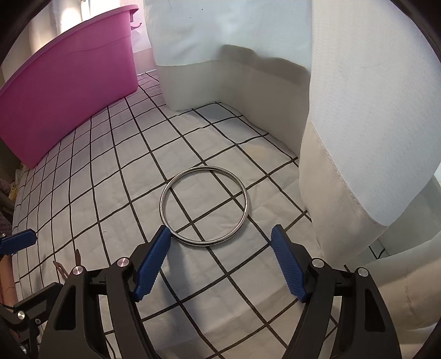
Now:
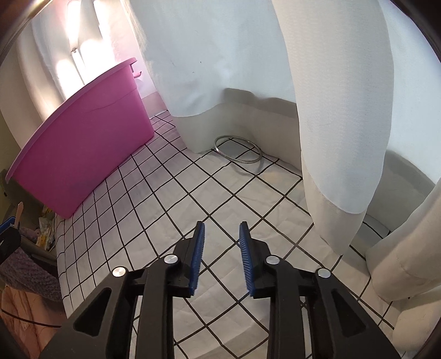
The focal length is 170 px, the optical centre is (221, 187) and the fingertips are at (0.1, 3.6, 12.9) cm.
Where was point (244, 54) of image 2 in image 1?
[254, 9]
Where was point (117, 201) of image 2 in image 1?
[77, 153]
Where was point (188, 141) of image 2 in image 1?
[168, 96]
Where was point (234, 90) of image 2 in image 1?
[234, 47]
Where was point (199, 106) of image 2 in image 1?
[188, 56]
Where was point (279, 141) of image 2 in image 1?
[274, 111]
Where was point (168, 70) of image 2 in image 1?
[163, 12]
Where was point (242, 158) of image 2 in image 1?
[225, 124]
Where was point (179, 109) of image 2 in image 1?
[164, 56]
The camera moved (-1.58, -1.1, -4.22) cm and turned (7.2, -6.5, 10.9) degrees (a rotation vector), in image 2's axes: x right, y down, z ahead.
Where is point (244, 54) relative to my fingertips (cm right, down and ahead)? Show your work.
In image 1: (254, 9)
Lens distortion: too large to triangulate
Estimated depth ≈ 17.5 cm
Right of the camera ≈ 3.0 cm
Down from the camera ≈ -17.8 cm
Offset = (right, down, depth) - fingertips = (3.0, -17.8, 17.5) - (0.1, 3.6, 12.9) = (2.9, -21.4, 4.6) cm
Would the fingertips close on that exact spot? no
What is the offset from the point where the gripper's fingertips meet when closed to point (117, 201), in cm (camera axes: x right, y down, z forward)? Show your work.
In image 1: (77, 153)
Lens distortion: too large to triangulate
Estimated depth ≈ 23.9 cm
Right of the camera ≈ -17.1 cm
Down from the camera ≈ 2.3 cm
Offset = (right, down, depth) - fingertips = (-17.1, 2.3, 23.9) - (0.1, 3.6, 12.9) = (-17.2, -1.3, 11.0) cm
Would the fingertips close on that exact spot? no
